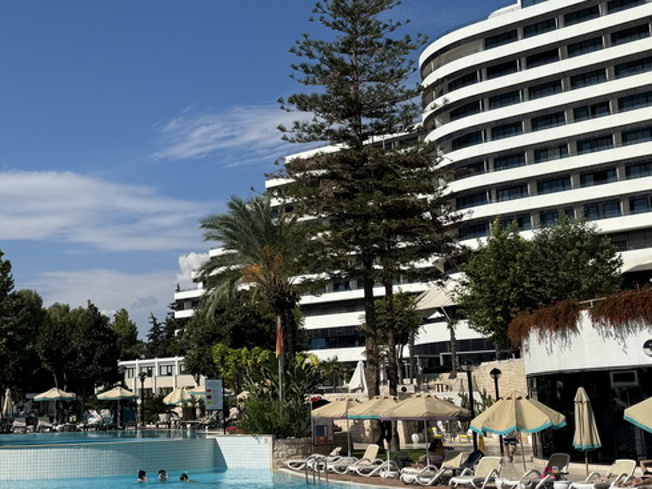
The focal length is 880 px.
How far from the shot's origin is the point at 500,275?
39020 mm

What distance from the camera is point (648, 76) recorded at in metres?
57.7

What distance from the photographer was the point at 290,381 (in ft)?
107

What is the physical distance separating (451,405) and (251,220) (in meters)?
14.4

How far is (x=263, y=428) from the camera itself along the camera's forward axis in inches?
1234

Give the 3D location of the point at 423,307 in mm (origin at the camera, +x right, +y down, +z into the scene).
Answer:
(3870, 2563, 37461)

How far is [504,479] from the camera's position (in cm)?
2221

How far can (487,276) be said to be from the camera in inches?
1546

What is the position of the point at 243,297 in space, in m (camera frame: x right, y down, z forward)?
(-5.97, 3.81, 63.12)

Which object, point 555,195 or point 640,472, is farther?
point 555,195

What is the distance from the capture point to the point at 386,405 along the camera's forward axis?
25.3 m

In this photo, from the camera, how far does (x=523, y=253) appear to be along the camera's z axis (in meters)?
39.2

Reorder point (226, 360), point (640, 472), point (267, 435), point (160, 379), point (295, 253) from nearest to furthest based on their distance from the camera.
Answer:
point (640, 472) → point (267, 435) → point (295, 253) → point (226, 360) → point (160, 379)

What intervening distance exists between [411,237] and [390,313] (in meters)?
3.07

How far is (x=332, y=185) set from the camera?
35.2 meters

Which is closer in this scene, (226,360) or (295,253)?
(295,253)

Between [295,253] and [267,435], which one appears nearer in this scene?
[267,435]

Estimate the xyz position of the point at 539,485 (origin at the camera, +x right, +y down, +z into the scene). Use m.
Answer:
(4.56, 5.27, 20.43)

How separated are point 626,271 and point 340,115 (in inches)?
895

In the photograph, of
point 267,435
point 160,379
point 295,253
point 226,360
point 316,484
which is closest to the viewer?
point 316,484

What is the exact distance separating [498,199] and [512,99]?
712 centimetres

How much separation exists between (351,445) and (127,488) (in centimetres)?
949

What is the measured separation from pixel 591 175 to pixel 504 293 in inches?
987
